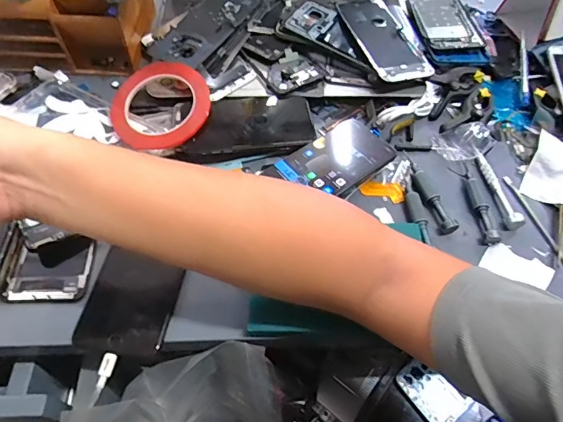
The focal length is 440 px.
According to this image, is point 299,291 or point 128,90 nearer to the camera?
point 299,291

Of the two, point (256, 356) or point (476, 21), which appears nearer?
point (256, 356)

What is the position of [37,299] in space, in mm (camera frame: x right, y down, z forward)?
(-218, 78, 399)

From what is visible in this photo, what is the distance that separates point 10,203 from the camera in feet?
0.907

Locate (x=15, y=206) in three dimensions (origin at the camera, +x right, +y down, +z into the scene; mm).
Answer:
(-168, -4, 278)

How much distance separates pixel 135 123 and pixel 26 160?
23.4cm

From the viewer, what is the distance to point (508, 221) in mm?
444

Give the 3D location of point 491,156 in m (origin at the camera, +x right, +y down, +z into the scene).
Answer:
(0.238, -0.062, 0.488)

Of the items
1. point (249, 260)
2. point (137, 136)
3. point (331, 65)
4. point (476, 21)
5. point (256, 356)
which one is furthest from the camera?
point (476, 21)

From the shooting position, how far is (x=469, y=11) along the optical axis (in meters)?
0.608

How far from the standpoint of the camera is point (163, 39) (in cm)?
53.7

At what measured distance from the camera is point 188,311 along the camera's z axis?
40.4 centimetres

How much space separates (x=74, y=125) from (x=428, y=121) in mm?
409

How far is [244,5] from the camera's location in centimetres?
56.5

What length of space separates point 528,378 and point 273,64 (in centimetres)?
42.9

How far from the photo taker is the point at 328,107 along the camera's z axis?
1.736ft

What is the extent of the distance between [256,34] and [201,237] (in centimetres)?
35.3

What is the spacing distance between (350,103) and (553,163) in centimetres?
23.5

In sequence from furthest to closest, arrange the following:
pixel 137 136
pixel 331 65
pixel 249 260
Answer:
pixel 331 65 → pixel 137 136 → pixel 249 260

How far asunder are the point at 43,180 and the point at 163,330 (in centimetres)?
17.4

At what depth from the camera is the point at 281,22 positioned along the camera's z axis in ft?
1.800

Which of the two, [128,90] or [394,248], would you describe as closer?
[394,248]

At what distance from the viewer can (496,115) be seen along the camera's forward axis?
537 millimetres
